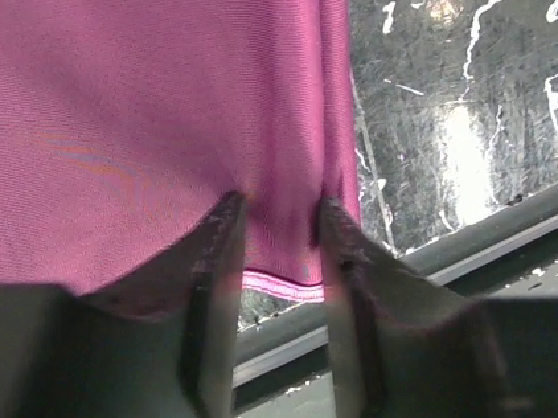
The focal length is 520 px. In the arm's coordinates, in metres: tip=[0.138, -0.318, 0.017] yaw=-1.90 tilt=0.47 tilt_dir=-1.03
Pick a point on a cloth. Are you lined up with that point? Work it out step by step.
Cloth: at (109, 1)
Where the gripper would land: (284, 209)
Error right in the picture ≈ -0.039 m
Error up in the picture ≈ 0.062 m
Picture right, in the arm's axes = (cos(yaw), sin(yaw)) = (cos(-1.90), sin(-1.90)) = (-0.323, -0.946)
Picture up, in the arm's axes = (-sin(yaw), cos(yaw)) = (0.946, -0.323)
Move = error right × picture right + error up × picture up = -0.039 × (-0.323, -0.946) + 0.062 × (0.946, -0.323) = (0.071, 0.017) m
Target = tip + move = (0.138, -0.318) + (0.071, 0.017) = (0.209, -0.301) m
Length of the move = √(0.071² + 0.017²) = 0.073 m
Lined up (within 0.02 m)? 0.073 ≥ 0.02, so no
